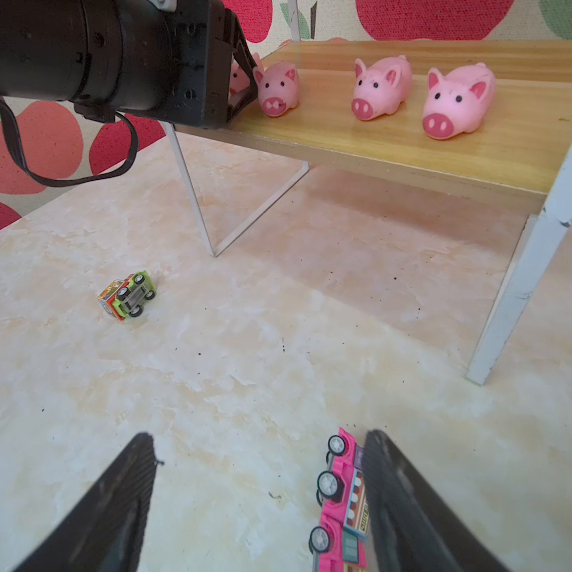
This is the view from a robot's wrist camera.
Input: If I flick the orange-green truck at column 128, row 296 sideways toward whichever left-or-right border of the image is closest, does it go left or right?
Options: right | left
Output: left
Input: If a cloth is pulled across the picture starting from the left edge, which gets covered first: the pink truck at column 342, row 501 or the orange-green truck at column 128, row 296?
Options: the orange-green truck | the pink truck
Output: the orange-green truck
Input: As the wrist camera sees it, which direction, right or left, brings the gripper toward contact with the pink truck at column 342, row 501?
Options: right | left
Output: right
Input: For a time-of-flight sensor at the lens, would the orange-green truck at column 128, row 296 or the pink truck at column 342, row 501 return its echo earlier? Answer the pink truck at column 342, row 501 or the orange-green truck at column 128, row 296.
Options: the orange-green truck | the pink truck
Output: the pink truck
